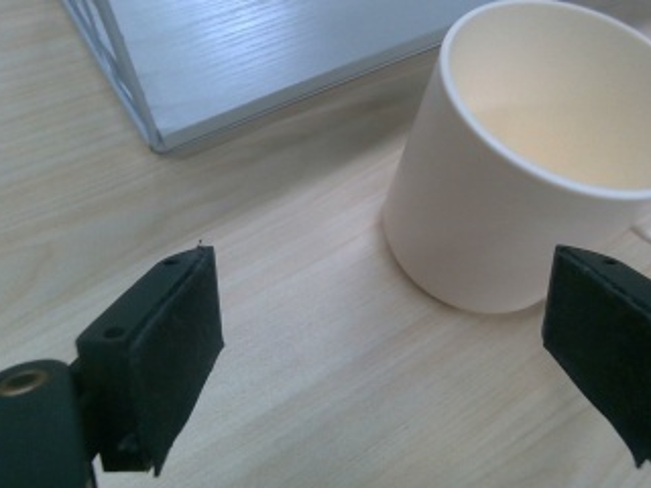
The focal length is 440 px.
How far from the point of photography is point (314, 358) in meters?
0.175

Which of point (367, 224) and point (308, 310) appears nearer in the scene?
point (308, 310)

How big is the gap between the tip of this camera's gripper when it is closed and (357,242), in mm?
89

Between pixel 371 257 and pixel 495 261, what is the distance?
6.0 cm

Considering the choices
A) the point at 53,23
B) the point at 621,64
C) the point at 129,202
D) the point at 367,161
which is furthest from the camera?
the point at 53,23

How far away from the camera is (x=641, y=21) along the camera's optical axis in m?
0.307

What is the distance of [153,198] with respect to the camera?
0.203m

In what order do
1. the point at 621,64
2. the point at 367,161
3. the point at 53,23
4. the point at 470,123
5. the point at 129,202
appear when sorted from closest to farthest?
1. the point at 470,123
2. the point at 621,64
3. the point at 129,202
4. the point at 367,161
5. the point at 53,23

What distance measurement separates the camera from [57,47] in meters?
0.242

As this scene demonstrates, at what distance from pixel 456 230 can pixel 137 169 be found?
0.149m

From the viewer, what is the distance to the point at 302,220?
0.670 ft

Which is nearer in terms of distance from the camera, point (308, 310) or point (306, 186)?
point (308, 310)

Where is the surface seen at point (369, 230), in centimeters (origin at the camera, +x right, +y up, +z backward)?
(2.1, 0.6, -20.5)

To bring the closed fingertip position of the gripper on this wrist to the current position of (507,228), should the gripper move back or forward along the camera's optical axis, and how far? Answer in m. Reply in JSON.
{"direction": "forward", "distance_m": 0.024}

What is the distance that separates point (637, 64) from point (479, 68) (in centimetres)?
5.2

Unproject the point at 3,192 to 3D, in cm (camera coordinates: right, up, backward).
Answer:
(-14.3, 2.3, -19.8)

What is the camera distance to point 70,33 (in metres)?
0.248

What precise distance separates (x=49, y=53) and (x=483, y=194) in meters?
0.241

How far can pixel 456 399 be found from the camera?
172 mm

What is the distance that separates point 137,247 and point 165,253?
13mm

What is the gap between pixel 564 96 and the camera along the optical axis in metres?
0.169

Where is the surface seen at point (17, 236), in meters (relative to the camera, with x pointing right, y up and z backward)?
(-0.130, 0.003, -0.188)

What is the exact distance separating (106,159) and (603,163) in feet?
0.705

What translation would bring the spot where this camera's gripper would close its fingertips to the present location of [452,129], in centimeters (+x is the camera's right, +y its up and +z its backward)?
(2.4, 4.0, -1.5)

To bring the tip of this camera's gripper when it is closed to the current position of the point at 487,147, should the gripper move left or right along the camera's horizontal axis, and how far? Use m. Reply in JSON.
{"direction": "right", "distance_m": 0.031}

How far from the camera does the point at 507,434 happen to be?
16.7cm
